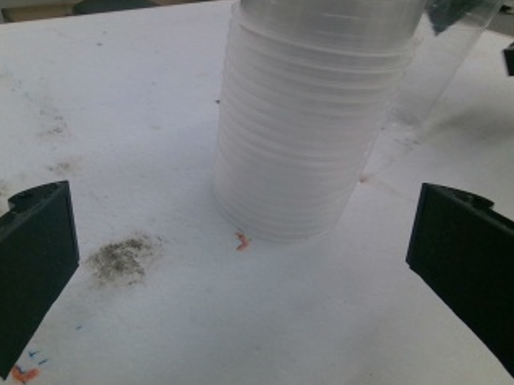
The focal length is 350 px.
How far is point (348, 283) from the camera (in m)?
0.153
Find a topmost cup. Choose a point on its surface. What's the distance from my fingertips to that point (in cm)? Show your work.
Where the fingertips would meet: at (240, 214), depth: about 11.4 cm
Topmost cup: at (361, 25), depth: about 11.1 cm
Forward = object depth - fingertip depth = 11.1 - 11.4 = -0.3 cm
Right of the fingertips: about 3.9 cm
Down from the fingertips: about -6.0 cm
Total distance = sqrt(forward^2 + right^2 + down^2) = sqrt((-0.3)^2 + 3.9^2 + (-6.0)^2) = 7.2 cm
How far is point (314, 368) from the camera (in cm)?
12.4
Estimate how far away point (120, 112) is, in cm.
24.6
